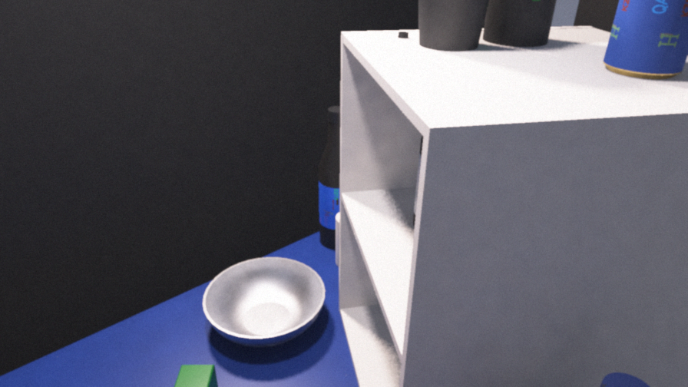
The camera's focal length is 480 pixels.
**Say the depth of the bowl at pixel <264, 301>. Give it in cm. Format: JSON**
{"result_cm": 67.6}

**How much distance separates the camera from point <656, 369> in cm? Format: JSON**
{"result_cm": 40.7}

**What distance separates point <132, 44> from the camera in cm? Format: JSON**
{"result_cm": 68.5}

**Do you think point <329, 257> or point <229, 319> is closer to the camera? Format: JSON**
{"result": "point <229, 319>"}

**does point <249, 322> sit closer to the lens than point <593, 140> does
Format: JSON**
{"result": false}

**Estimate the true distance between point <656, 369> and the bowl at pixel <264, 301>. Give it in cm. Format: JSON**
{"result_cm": 46.2}

